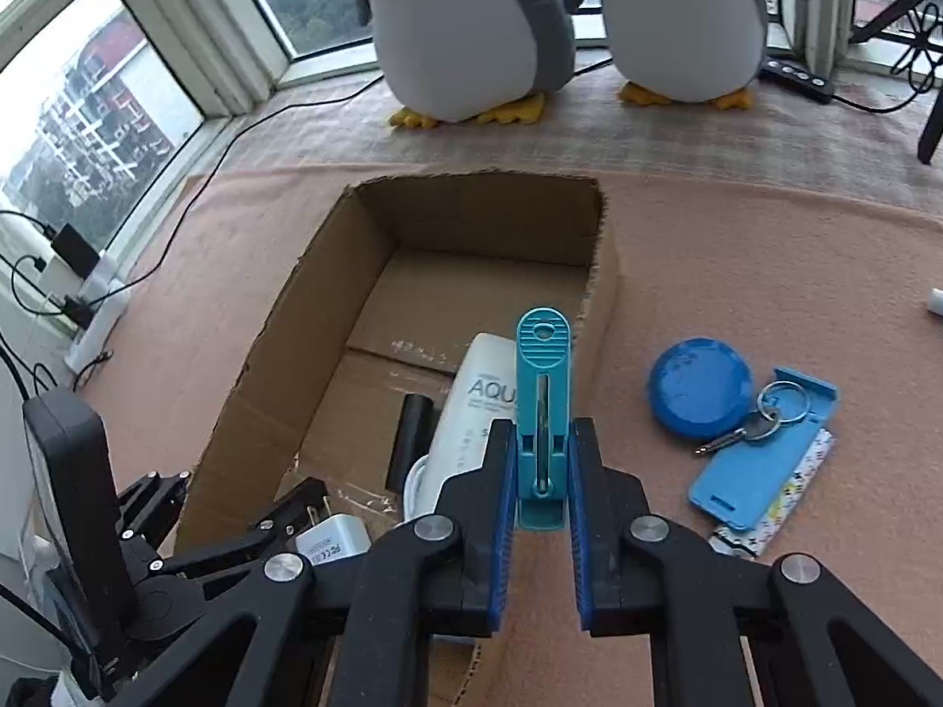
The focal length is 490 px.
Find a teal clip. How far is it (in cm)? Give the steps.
Location: (541, 391)
Edges: (543, 306), (543, 530)
Size in the image = 530 - 306 = 224 px
True size ≈ 5.7 cm
Depth = focal length · true size / size in the image = 490 · 5.7 / 224 = 12.5 cm
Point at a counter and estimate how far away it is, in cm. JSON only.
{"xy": [896, 510], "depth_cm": 16.9}
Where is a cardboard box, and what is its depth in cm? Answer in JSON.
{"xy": [262, 376], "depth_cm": 23.8}
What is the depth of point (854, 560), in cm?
16.4
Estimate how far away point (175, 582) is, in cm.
13.9
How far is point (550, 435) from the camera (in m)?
0.116
